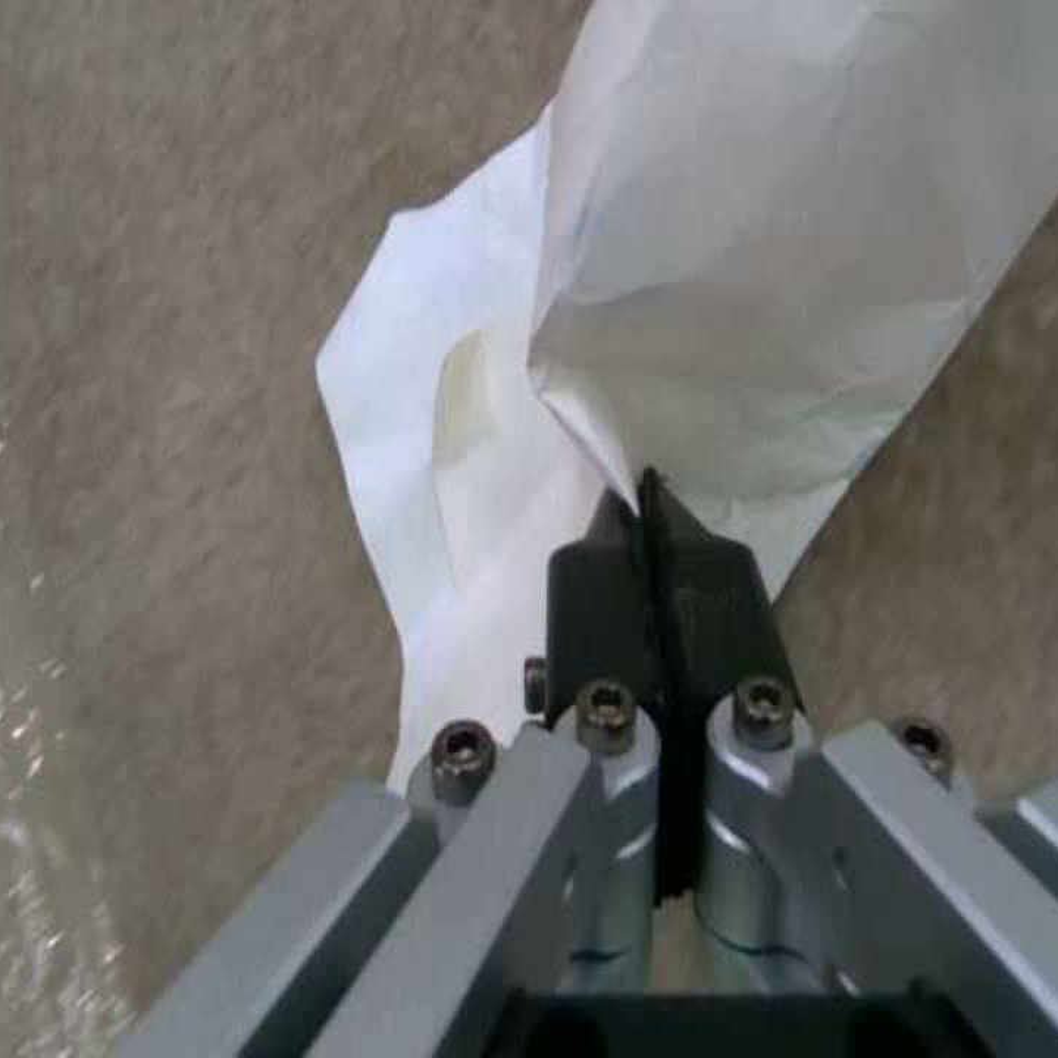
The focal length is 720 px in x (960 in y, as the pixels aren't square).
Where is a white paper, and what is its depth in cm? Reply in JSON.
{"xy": [707, 281], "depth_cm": 12.4}
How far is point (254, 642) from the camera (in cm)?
21.5
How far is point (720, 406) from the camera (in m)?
0.140
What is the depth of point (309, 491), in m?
0.212
